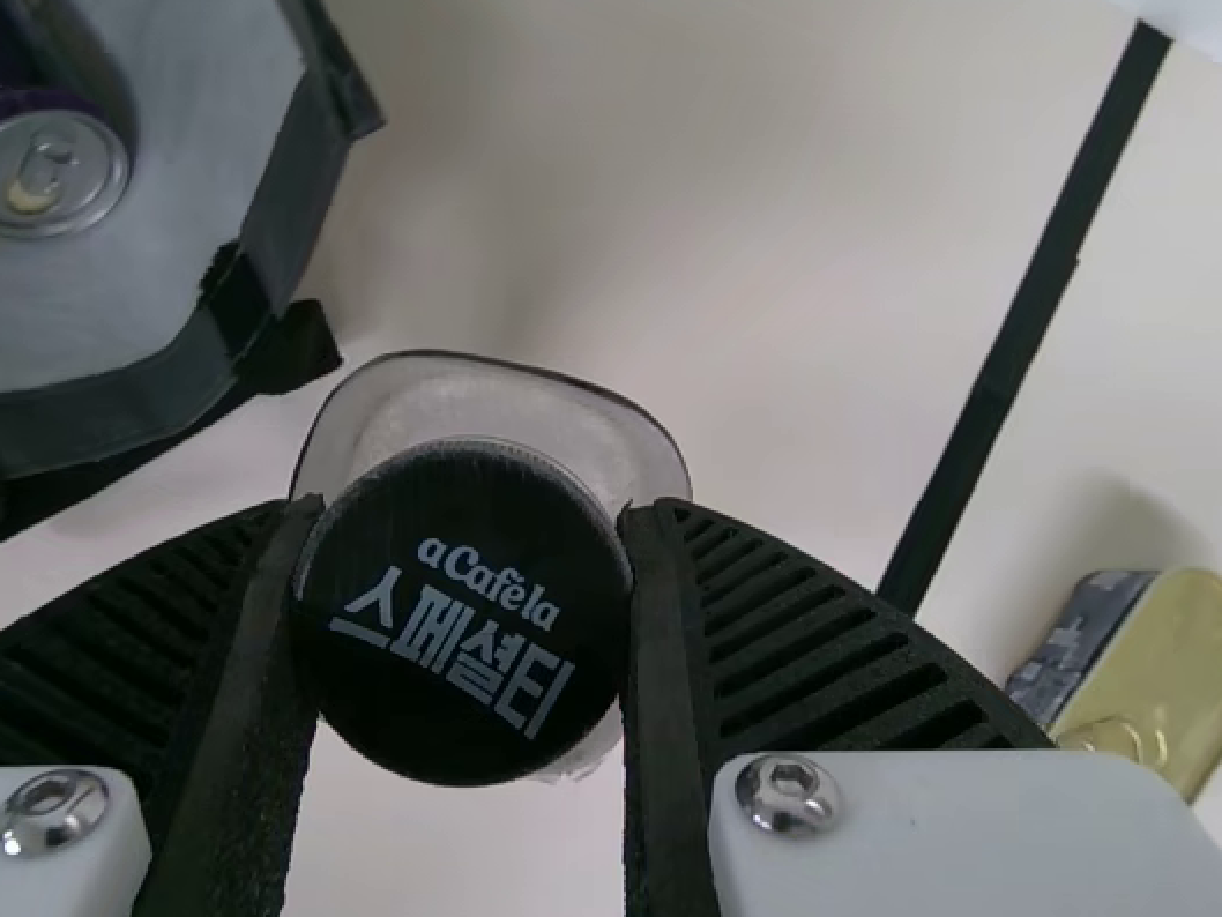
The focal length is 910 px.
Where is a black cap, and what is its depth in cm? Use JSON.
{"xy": [463, 580], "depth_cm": 9.8}
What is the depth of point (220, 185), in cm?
28.8
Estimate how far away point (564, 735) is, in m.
0.10
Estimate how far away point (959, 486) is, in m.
0.38
